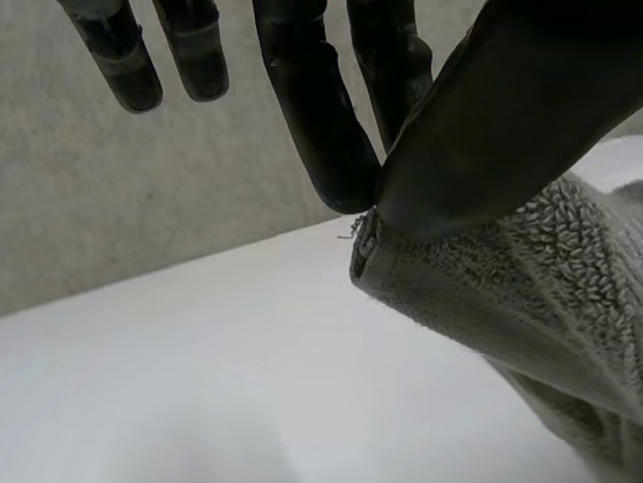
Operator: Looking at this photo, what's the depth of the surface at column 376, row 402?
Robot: Around 36.0 cm.
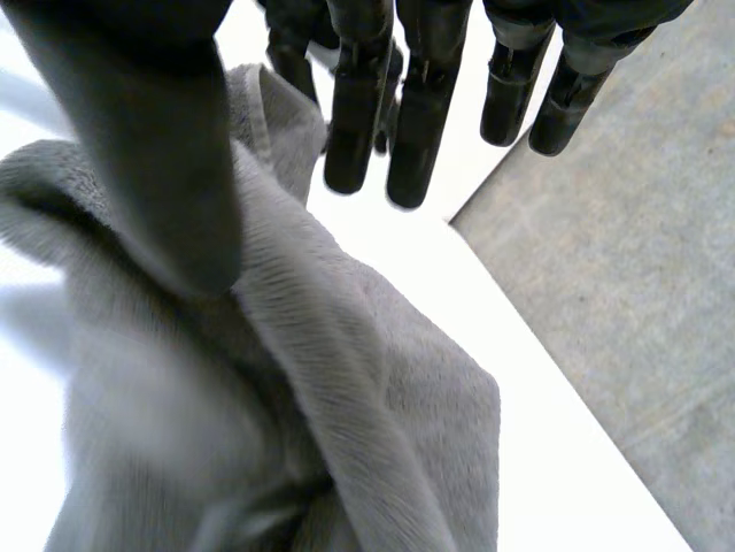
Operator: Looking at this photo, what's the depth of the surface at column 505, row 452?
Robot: Around 43.4 cm.
